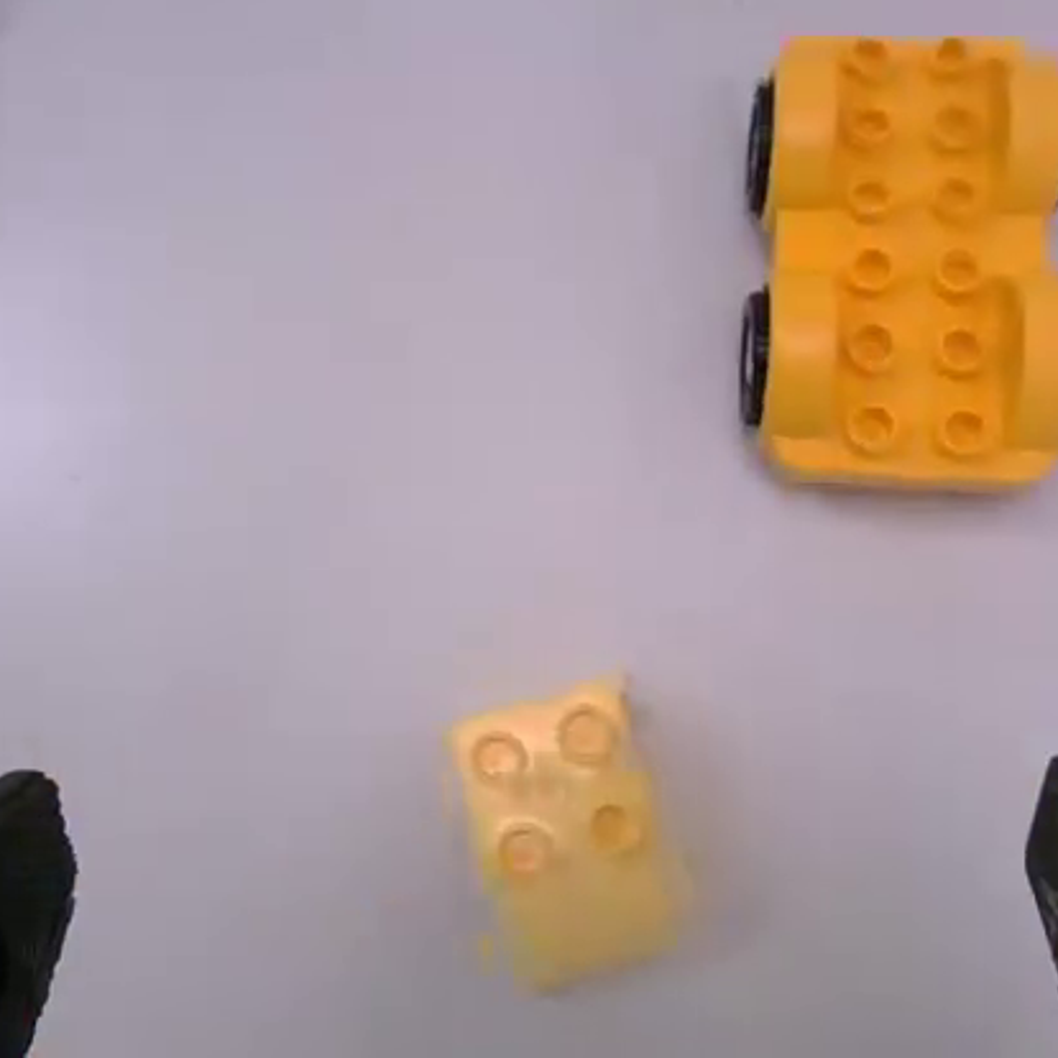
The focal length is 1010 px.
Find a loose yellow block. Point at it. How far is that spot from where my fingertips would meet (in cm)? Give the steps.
Where the fingertips would meet: pixel (544, 823), depth ≈ 9.5 cm
Loose yellow block: pixel (571, 829), depth ≈ 16.9 cm
Ahead = object depth - fingertip depth = 16.9 - 9.5 = 7.4 cm
Right of the fingertips ≈ 0.5 cm
Down from the fingertips ≈ 2.8 cm
Straight-line distance = √(ahead² + right² + down²) = √(7.4² + 0.5² + 2.8²) = 7.9 cm
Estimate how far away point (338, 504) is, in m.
0.211
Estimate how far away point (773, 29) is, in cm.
23.7
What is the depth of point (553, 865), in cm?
16.7
